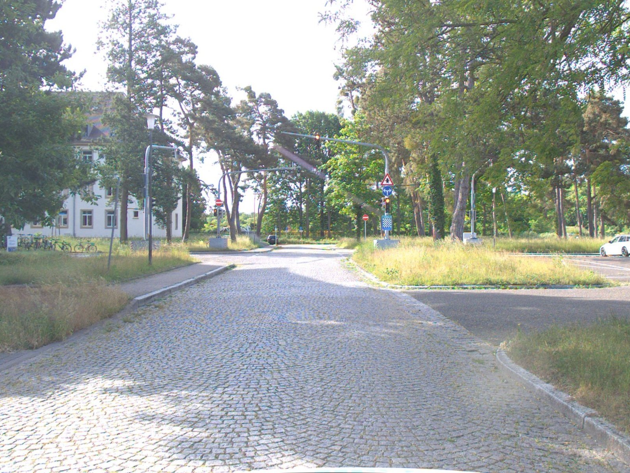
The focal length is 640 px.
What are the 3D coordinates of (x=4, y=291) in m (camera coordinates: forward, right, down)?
(13.64, -6.58, 1.11)

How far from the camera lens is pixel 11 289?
14.0 m

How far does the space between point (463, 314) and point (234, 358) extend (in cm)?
584

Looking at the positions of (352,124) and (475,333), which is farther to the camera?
(352,124)

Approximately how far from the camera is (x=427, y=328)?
10.8 m

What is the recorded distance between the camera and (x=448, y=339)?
9.65 m

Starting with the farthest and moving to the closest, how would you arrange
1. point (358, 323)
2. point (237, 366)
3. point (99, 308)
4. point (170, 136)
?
point (170, 136) > point (99, 308) > point (358, 323) > point (237, 366)

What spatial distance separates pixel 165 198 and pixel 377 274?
1195 inches

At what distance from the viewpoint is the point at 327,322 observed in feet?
36.0

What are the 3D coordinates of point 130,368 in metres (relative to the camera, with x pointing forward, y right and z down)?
(7.47, -2.15, 1.46)

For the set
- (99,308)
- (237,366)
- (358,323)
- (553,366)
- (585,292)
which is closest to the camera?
(553,366)

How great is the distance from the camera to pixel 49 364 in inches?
319

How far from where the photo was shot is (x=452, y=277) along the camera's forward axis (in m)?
19.3

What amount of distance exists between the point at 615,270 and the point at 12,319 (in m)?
21.8

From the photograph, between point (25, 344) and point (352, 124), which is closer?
point (25, 344)

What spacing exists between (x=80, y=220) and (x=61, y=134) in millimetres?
68855

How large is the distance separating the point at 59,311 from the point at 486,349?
6.52 meters

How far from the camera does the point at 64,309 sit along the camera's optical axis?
10.3 m

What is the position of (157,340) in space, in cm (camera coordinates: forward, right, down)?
(959, -235, 148)

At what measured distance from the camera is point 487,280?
18.9 metres

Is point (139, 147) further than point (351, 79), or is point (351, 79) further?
point (139, 147)

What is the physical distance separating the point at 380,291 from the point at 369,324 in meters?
7.10

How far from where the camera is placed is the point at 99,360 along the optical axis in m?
8.12
